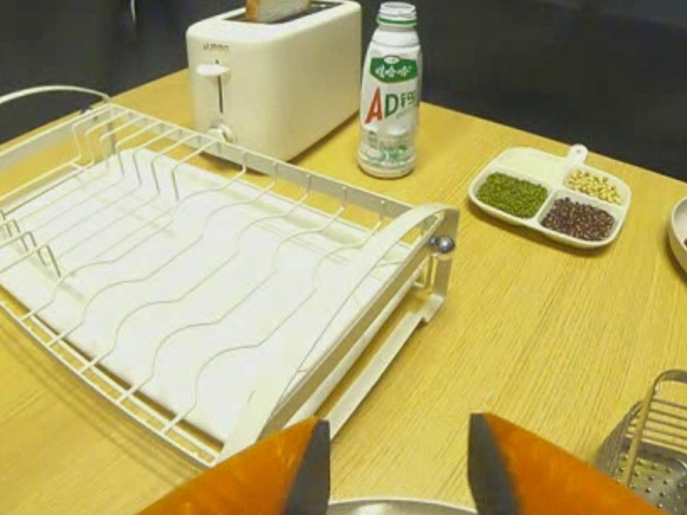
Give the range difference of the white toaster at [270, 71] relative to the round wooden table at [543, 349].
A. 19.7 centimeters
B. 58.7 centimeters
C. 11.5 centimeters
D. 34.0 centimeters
C
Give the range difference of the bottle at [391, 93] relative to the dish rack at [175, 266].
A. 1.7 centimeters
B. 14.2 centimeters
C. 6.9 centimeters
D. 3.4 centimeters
C
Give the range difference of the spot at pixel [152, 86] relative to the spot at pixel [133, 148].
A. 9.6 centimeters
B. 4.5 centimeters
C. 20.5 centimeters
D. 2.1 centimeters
C
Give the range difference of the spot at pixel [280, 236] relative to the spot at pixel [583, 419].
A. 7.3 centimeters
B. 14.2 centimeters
B
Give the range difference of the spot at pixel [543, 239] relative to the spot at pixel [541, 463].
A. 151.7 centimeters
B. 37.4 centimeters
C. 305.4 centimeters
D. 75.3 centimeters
B
